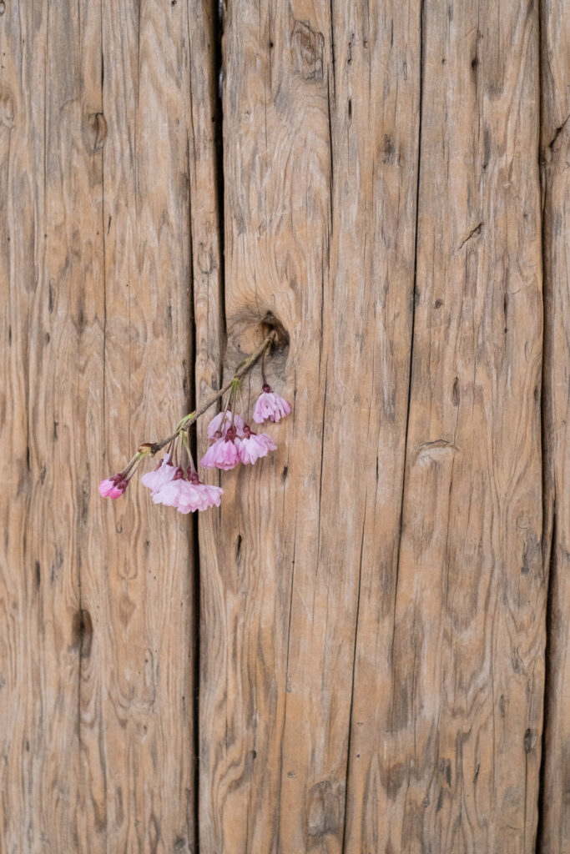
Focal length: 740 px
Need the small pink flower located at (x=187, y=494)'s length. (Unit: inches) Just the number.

1.4

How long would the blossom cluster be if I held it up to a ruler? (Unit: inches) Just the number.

4.4

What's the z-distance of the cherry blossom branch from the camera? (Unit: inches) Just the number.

16.7

